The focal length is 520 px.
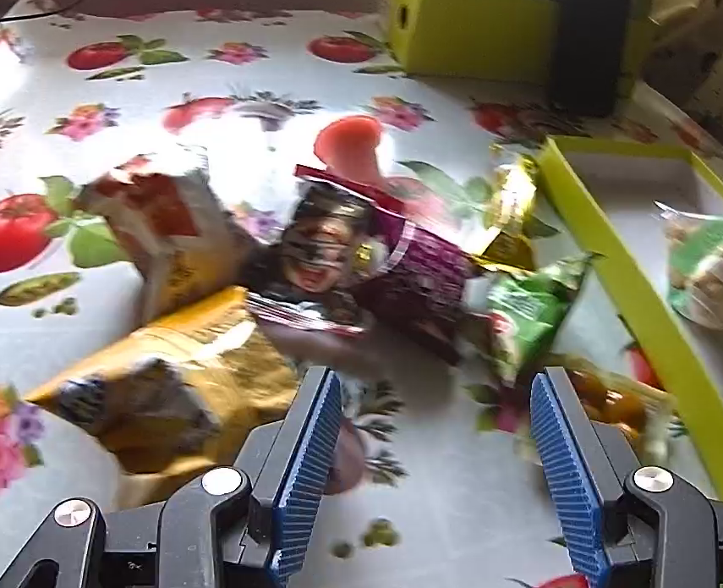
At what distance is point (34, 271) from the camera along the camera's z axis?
0.797ft

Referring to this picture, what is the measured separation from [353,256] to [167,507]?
18.3cm

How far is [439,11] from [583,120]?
0.561 feet

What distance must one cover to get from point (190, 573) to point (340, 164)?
0.26 meters

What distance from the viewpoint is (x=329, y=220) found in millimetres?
260

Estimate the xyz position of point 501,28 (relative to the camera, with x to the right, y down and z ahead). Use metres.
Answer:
(0.124, -0.242, 0.417)

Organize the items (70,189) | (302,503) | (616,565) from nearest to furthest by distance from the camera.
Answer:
(616,565) → (302,503) → (70,189)

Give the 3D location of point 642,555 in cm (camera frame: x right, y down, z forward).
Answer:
(4.0, 4.0, 6.2)

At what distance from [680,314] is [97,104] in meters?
0.44

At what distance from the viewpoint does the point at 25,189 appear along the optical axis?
0.28m

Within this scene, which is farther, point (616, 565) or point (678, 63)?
point (678, 63)

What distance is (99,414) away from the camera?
156 millimetres

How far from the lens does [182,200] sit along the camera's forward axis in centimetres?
21.3

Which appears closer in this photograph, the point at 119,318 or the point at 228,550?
the point at 228,550

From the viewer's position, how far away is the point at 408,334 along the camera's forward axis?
23.3 centimetres

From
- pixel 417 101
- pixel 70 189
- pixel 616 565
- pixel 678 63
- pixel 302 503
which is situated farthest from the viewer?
pixel 678 63

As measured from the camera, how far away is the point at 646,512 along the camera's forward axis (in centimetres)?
6.8

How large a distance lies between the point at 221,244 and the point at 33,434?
0.12 m

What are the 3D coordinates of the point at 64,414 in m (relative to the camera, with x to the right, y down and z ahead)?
(-0.101, 0.042, 0.152)

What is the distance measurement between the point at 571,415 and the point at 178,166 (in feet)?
0.63

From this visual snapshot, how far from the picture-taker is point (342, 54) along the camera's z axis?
46.3cm

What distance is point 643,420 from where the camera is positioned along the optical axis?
0.21 metres

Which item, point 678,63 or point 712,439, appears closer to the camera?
point 712,439
